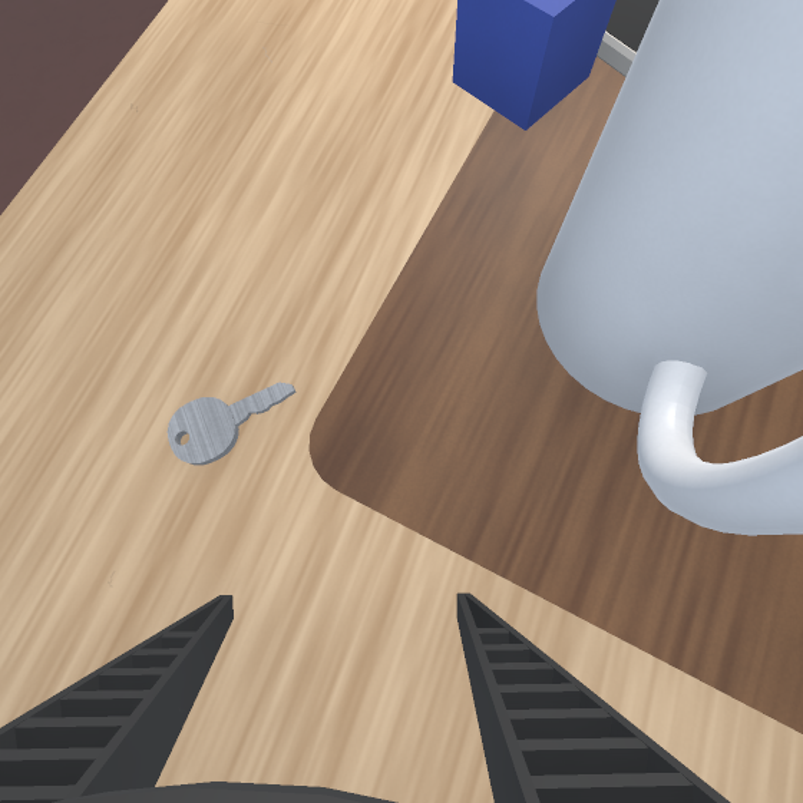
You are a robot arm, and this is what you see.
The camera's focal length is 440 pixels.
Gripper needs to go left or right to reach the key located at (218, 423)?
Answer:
Confirmed: left.
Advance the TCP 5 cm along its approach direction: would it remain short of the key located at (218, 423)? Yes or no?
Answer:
No.
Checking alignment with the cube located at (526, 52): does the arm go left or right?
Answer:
Confirmed: right.
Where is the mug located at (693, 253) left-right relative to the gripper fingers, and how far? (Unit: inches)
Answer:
Probably 2.3 in right.
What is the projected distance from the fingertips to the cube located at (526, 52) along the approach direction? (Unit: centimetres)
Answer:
Approximately 5.1 cm.
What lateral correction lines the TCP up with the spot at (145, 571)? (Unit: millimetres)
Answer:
53 mm left.
